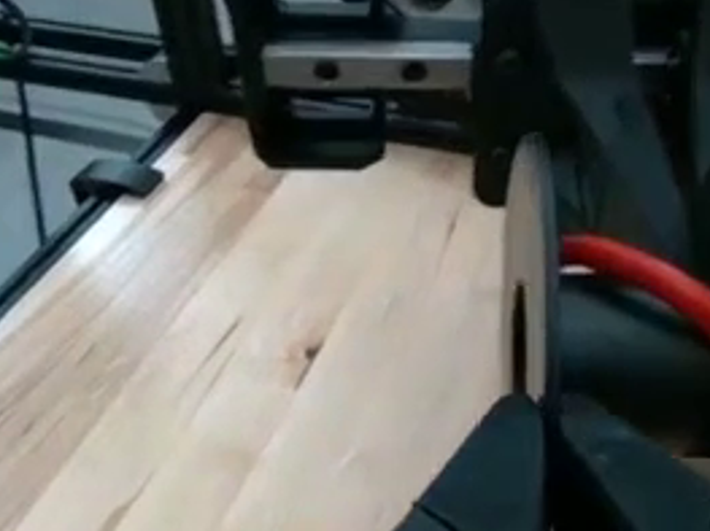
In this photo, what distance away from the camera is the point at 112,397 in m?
0.465

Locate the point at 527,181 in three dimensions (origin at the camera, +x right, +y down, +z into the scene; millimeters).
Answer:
(27, -13, 132)

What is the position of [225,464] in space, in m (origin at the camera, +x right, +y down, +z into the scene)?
(-0.061, 0.096, 0.425)

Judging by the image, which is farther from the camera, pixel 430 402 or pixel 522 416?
pixel 430 402

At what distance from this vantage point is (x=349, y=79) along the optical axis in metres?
0.206

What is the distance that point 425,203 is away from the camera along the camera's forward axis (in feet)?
1.881

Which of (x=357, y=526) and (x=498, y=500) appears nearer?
(x=498, y=500)

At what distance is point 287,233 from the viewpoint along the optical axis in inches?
22.02

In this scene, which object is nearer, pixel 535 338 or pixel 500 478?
pixel 500 478

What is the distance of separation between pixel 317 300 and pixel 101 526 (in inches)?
6.75

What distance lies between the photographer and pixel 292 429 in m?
0.438

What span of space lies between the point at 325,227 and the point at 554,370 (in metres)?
0.463

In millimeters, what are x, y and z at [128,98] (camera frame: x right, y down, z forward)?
(-171, -128, 696)

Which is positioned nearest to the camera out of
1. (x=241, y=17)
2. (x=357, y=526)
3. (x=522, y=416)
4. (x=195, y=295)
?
(x=522, y=416)

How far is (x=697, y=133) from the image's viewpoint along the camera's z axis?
160 millimetres

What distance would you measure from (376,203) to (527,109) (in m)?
0.391

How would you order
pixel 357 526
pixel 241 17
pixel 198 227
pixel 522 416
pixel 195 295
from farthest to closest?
pixel 198 227 → pixel 195 295 → pixel 357 526 → pixel 241 17 → pixel 522 416

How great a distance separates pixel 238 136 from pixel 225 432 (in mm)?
277

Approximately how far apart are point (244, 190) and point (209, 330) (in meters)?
0.133

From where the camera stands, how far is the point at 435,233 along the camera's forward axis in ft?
1.797

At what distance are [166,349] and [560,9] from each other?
36.2 centimetres

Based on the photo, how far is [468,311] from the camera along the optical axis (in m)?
0.492

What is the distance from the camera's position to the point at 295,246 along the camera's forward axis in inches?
21.62
